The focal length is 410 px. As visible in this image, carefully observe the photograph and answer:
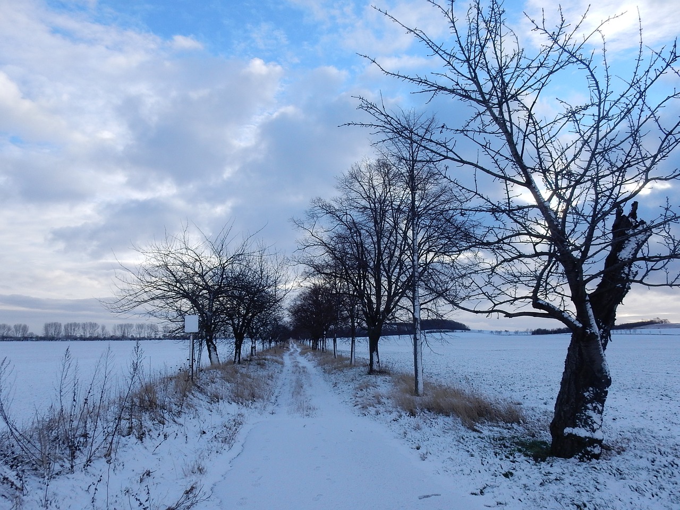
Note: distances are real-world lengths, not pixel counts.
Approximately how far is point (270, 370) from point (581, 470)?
70.6 feet

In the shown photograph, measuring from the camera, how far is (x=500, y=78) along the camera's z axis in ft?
19.5

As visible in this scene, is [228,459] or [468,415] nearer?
[228,459]

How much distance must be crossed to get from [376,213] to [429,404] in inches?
401

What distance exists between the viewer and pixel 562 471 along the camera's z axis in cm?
552

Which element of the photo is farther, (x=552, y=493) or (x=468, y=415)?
(x=468, y=415)

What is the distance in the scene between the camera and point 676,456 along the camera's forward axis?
545cm

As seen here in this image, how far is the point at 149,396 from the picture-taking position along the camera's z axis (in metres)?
8.20

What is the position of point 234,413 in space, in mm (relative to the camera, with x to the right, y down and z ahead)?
(-2786, 4168, 10656)

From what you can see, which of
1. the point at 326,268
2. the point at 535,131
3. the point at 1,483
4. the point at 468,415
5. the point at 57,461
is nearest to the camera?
the point at 1,483

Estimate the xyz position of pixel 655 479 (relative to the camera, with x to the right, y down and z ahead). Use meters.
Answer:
(3.80, 2.70, 4.88)

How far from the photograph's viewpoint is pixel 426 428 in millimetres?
8828

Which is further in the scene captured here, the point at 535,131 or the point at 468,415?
the point at 468,415

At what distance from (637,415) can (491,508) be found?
7.59 metres

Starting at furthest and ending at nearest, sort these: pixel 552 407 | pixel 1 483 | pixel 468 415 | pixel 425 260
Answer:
pixel 425 260 → pixel 552 407 → pixel 468 415 → pixel 1 483

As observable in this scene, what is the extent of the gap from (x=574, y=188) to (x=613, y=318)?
2.24m

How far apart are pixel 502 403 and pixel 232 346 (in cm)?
2254

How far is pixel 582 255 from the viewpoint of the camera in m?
6.04

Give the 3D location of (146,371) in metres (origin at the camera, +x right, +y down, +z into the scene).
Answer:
(-9.76, 5.87, 20.48)

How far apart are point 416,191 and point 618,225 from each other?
8.58 metres

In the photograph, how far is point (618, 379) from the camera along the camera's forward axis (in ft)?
66.2

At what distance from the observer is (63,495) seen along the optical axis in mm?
4395

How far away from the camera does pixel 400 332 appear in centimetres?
2105
